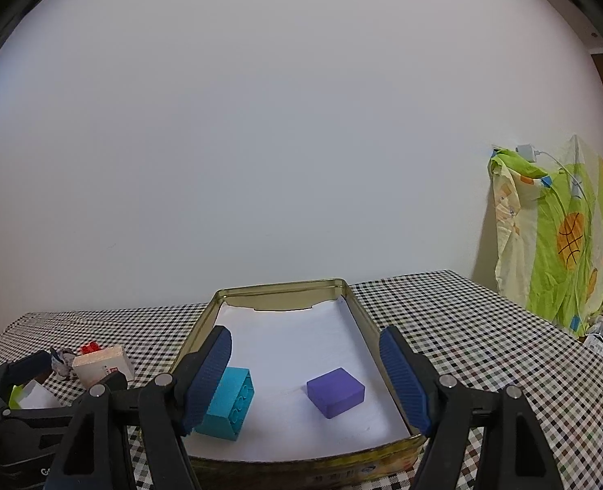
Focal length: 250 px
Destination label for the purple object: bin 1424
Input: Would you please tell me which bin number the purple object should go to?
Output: The purple object should go to bin 1424.
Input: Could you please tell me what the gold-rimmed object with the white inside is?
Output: It is a shallow rectangular tray.
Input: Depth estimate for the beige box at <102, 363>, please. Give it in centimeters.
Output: It's 19.1 cm away.
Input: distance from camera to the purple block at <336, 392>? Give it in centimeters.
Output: Around 18.3 cm.
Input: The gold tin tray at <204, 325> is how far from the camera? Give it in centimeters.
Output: It's roughly 29.1 cm from the lens.
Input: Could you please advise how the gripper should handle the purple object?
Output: Grip it gently by opposite sides
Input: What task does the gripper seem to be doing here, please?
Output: Picking up or sorting blocks
